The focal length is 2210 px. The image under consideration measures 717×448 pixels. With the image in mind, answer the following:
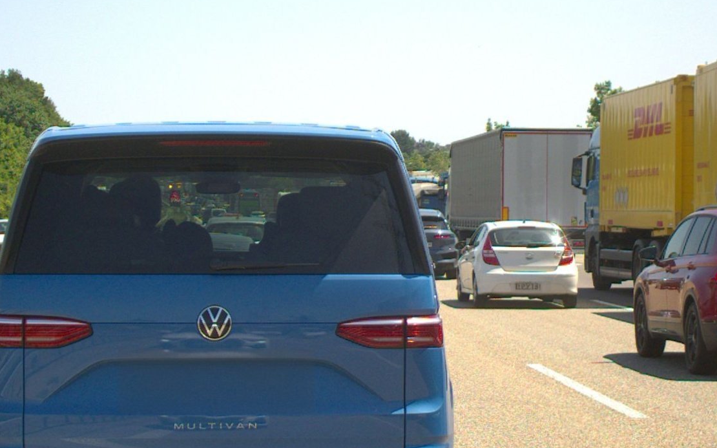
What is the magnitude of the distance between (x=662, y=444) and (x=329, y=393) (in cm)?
693

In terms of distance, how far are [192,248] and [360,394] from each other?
857 mm

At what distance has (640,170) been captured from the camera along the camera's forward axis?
43.4 m

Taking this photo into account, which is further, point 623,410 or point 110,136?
point 623,410

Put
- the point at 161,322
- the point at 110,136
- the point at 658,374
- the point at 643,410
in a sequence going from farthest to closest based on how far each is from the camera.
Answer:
1. the point at 658,374
2. the point at 643,410
3. the point at 110,136
4. the point at 161,322

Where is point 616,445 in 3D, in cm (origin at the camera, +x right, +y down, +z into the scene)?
(173, 147, 1491)

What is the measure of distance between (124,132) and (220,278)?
0.84m

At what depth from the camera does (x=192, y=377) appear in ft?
27.8

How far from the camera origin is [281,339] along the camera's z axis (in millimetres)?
8356

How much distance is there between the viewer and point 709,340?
21703 mm

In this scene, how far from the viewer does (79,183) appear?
8442 mm

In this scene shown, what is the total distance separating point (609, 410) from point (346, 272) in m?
9.52

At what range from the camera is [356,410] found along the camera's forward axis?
842 cm

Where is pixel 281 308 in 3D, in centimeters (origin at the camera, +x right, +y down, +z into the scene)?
(-29, 32, 835)

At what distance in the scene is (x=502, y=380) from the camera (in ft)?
66.9

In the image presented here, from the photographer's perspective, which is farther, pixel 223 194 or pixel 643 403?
pixel 643 403

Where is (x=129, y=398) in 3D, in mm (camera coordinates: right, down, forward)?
(-869, 657, 8368)

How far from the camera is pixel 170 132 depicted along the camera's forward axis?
28.8ft

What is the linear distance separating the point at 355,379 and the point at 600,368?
14.0m

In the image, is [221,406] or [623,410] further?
[623,410]

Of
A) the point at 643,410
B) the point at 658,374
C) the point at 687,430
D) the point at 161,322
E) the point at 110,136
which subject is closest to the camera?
the point at 161,322

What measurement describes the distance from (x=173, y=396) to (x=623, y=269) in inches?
1483

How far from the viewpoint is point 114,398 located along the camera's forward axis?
27.4 ft
